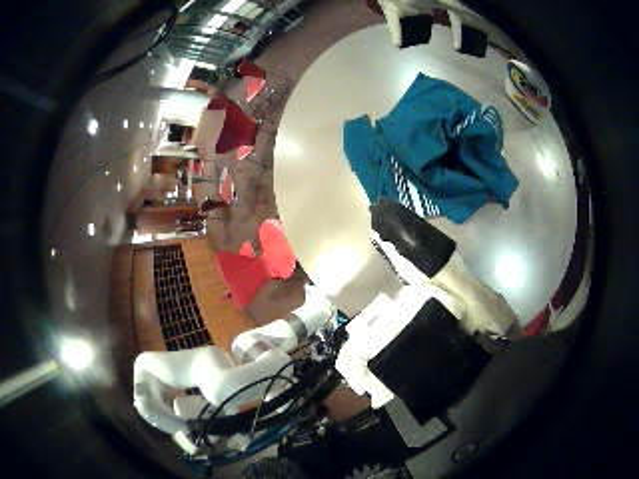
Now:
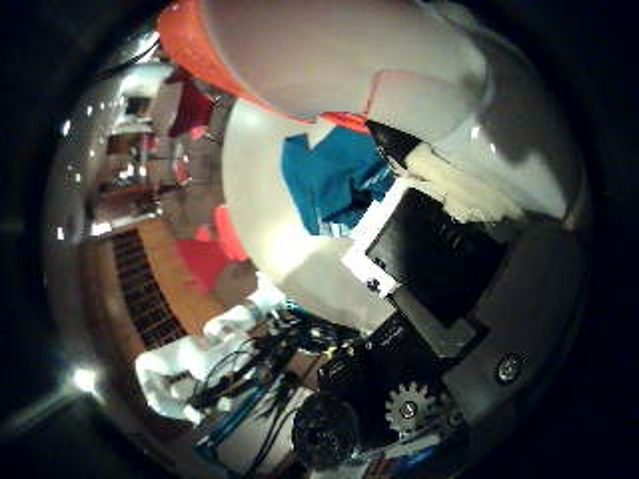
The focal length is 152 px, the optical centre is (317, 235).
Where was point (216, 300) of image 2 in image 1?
[253, 318]
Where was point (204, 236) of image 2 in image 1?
[246, 251]
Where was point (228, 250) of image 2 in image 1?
[270, 266]
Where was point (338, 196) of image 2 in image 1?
[431, 147]
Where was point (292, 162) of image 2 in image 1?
[357, 140]
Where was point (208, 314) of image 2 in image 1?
[242, 329]
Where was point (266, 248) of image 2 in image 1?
[320, 250]
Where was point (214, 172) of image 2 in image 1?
[260, 193]
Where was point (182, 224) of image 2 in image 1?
[225, 242]
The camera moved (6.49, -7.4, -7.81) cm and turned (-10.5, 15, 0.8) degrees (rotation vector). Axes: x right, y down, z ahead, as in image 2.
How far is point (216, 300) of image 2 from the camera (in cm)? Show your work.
In image 1: (253, 318)
Lens distortion: too large to triangulate
Depth ≈ 260.8 cm
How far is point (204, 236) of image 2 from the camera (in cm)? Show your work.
In image 1: (246, 251)
Lens distortion: too large to triangulate
Depth ≈ 122.3 cm
